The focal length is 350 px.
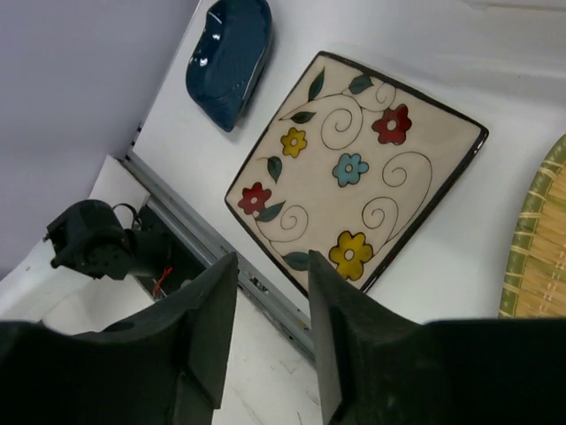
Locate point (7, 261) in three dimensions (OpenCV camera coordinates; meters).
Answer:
(-0.520, 0.087, 0.648)

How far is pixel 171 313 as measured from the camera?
8.3 centimetres

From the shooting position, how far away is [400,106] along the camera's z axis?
33.1 cm

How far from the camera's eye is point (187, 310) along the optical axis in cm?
8.6

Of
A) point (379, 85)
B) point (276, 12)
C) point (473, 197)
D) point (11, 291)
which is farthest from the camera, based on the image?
point (276, 12)

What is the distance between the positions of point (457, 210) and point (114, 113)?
2.008 ft

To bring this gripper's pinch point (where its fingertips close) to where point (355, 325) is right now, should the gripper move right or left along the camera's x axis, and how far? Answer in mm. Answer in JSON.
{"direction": "right", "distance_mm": 20}

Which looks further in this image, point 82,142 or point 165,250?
point 82,142

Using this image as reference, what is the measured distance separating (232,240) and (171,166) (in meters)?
0.192

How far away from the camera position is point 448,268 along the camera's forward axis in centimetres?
28.6

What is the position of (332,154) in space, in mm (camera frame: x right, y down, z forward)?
(51, -64, 369)

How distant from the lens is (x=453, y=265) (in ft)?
0.934

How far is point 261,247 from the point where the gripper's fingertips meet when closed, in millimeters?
246

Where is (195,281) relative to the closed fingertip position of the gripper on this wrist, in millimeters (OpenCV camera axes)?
(-23, 1, -39)

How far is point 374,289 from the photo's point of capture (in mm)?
320

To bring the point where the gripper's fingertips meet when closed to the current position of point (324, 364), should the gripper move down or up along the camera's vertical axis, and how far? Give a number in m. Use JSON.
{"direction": "down", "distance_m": 0.019}

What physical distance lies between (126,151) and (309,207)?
0.484 meters

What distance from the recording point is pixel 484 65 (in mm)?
298

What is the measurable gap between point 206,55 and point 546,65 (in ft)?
1.365

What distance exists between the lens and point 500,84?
0.288 m

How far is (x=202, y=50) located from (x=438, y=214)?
41.1 cm

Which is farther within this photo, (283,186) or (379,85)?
(283,186)

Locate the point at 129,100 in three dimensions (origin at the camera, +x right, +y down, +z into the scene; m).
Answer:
(-0.292, -0.215, 0.652)

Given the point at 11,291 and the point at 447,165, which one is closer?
the point at 447,165

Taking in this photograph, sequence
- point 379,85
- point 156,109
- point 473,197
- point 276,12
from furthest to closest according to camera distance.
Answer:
point 156,109 > point 276,12 > point 379,85 > point 473,197

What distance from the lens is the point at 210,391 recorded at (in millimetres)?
94

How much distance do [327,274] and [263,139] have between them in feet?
1.081
